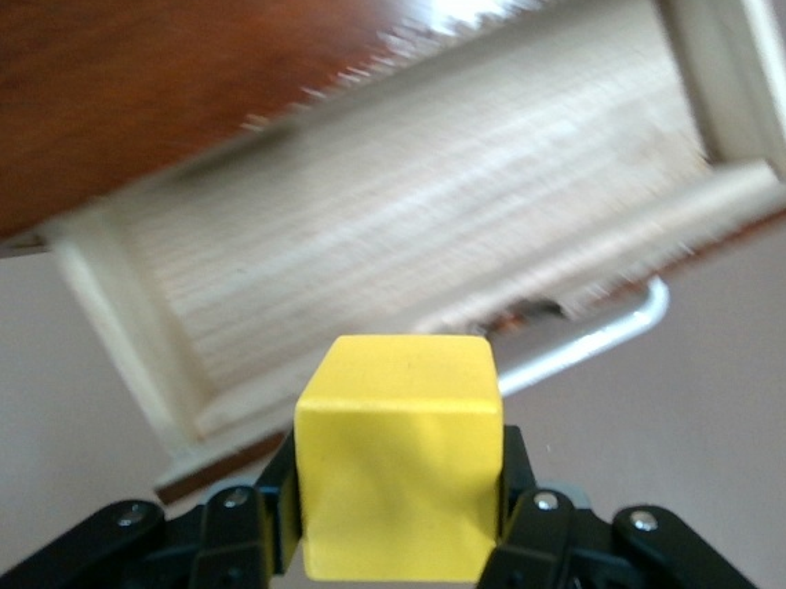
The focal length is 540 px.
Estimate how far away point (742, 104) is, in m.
0.263
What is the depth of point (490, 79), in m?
0.275
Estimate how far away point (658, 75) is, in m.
0.284
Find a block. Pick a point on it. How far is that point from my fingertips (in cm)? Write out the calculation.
Where the fingertips would meet: at (409, 454), depth: about 16.4 cm
Block: at (400, 413), depth: about 12.7 cm
Ahead = object depth - fingertip depth = 12.7 - 16.4 = -3.7 cm
Right of the fingertips: about 0.0 cm
Down from the fingertips: about -2.3 cm
Distance = sqrt(ahead^2 + right^2 + down^2) = sqrt((-3.7)^2 + 0.0^2 + (-2.3)^2) = 4.4 cm
